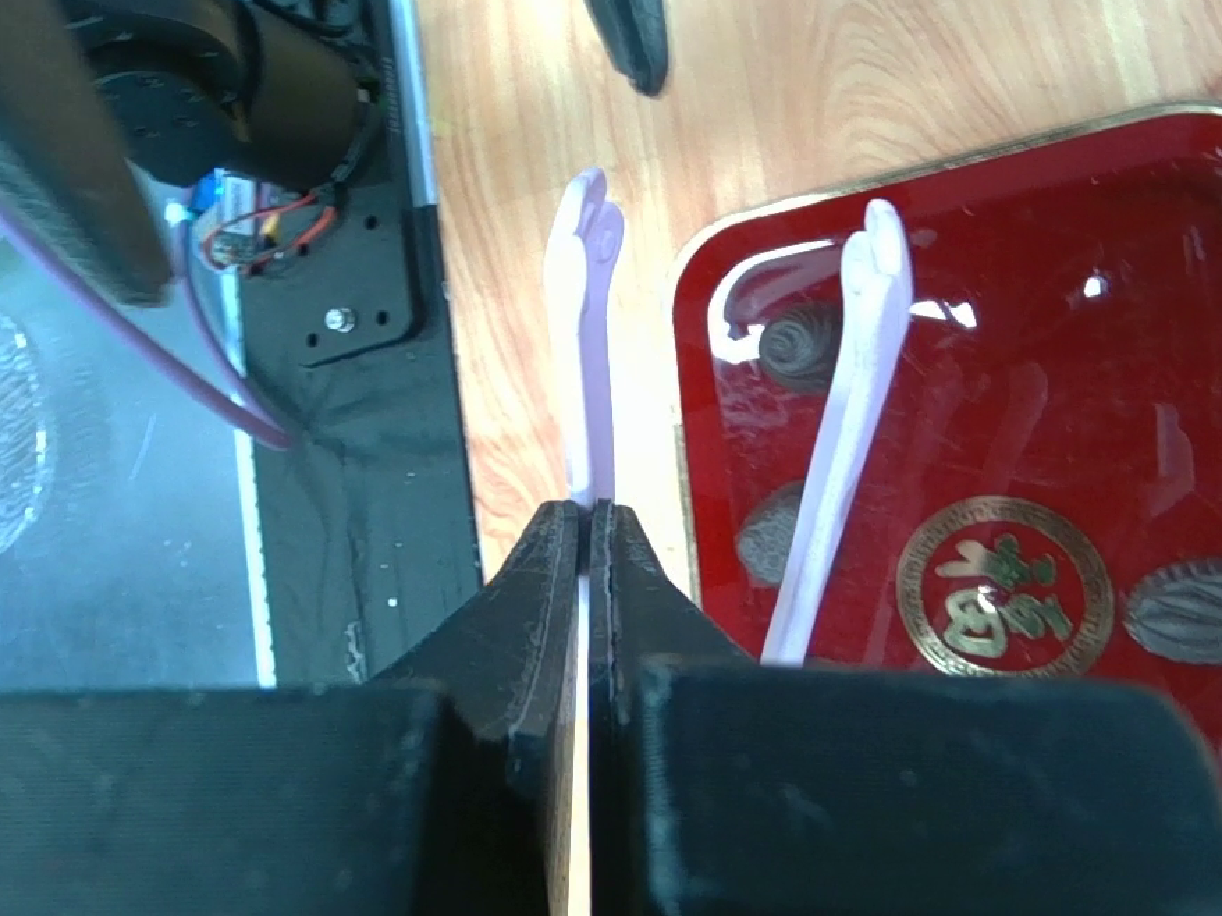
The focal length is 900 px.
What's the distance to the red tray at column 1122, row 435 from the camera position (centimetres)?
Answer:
23.7
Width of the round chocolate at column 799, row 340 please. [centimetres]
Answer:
2.4
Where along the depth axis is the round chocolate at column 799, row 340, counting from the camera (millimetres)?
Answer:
277
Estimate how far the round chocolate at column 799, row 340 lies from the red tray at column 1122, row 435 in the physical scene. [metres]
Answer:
0.091
